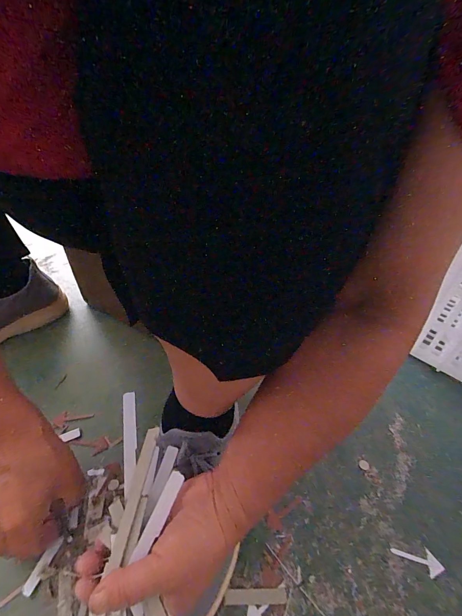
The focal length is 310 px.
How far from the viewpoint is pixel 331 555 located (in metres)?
0.299

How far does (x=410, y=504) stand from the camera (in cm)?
33.7

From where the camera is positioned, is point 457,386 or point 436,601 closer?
point 436,601

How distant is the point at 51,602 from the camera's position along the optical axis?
26.5 cm

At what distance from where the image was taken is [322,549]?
0.303 m

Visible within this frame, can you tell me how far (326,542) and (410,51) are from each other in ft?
1.292

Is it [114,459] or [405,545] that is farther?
[114,459]

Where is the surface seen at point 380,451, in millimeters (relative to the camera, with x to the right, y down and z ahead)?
(186, 179, 380)

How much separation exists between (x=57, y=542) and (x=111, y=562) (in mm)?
113

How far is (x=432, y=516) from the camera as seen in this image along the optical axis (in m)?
0.329

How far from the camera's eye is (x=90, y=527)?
306 millimetres

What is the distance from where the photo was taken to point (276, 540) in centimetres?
30.5

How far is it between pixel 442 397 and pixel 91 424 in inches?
19.88

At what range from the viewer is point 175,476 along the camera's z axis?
0.253 m

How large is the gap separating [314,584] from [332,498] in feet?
0.262

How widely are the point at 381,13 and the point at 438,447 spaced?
1.466 feet

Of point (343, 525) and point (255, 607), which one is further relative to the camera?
point (343, 525)

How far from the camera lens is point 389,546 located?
12.06 inches

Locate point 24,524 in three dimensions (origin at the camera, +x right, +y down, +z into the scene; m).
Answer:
(-0.174, 0.183, 0.255)

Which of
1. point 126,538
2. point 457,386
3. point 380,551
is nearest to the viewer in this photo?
point 126,538

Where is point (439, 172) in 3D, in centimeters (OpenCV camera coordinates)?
(8.6, -5.6, 12.7)

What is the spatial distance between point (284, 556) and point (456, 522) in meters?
0.191

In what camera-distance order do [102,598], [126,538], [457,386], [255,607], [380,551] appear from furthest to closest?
[457,386], [380,551], [255,607], [126,538], [102,598]
